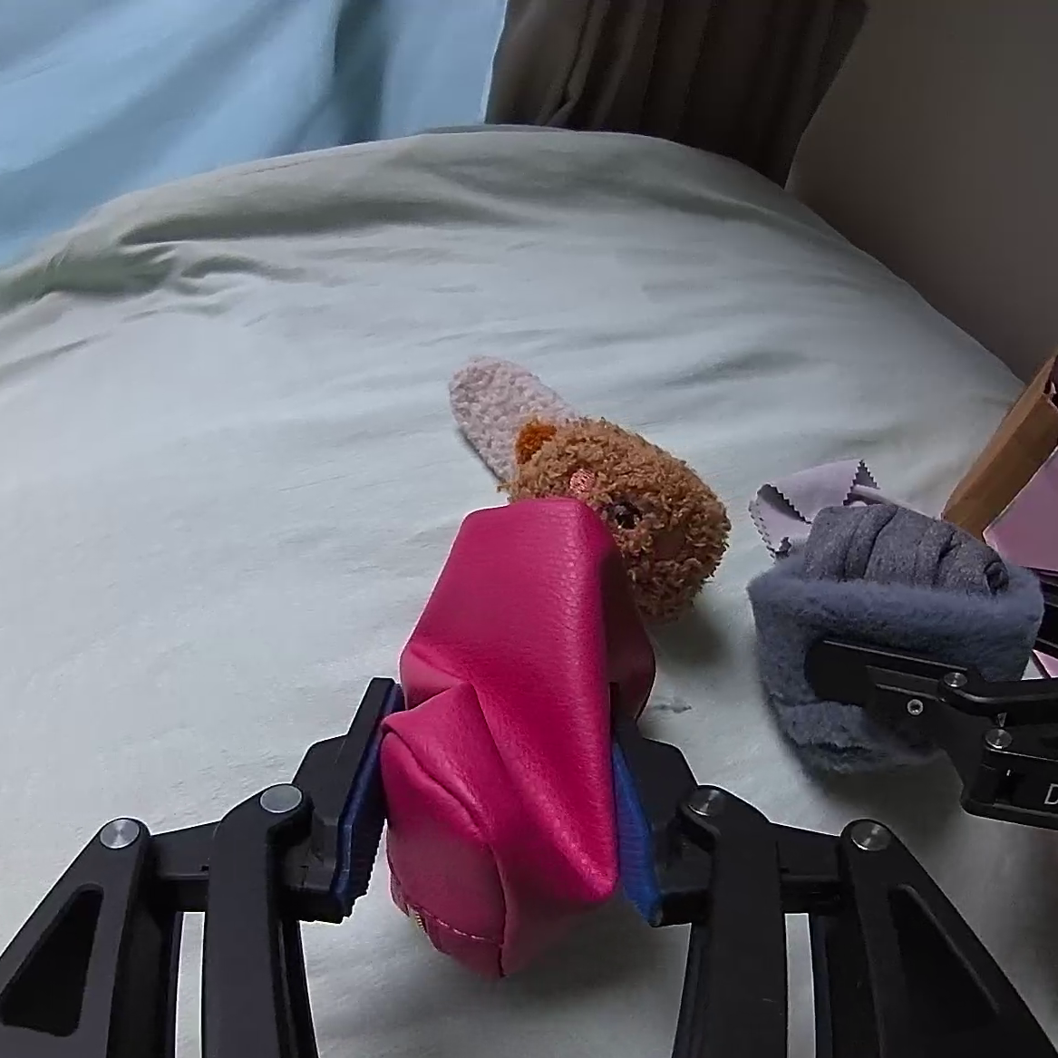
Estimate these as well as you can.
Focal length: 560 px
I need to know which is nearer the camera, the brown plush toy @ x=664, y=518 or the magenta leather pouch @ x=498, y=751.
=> the magenta leather pouch
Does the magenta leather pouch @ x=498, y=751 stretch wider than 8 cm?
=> no
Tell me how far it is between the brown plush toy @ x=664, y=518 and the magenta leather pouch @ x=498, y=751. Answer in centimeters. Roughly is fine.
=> approximately 8 cm
